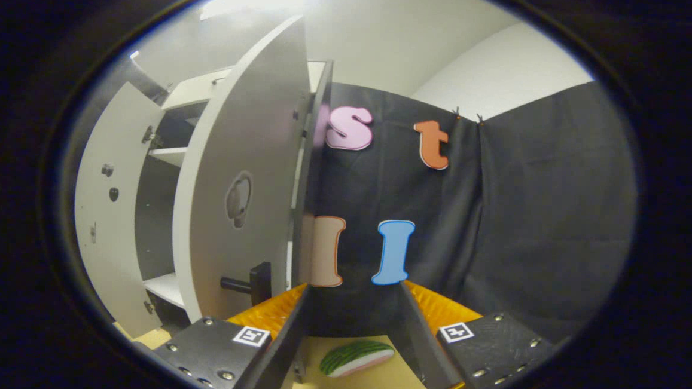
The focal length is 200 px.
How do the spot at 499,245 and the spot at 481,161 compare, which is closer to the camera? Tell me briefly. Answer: The spot at 499,245 is in front.
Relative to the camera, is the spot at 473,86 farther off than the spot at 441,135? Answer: Yes.
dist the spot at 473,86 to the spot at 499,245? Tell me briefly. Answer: That's roughly 131.5 centimetres.
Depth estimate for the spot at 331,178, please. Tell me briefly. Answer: About 67.1 centimetres from the camera.
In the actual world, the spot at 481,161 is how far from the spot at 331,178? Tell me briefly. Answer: Approximately 73.2 centimetres.
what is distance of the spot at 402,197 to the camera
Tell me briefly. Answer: It's about 70.2 centimetres away.
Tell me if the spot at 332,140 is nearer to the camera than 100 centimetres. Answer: Yes.
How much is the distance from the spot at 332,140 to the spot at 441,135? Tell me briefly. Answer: The distance is about 50.0 centimetres.
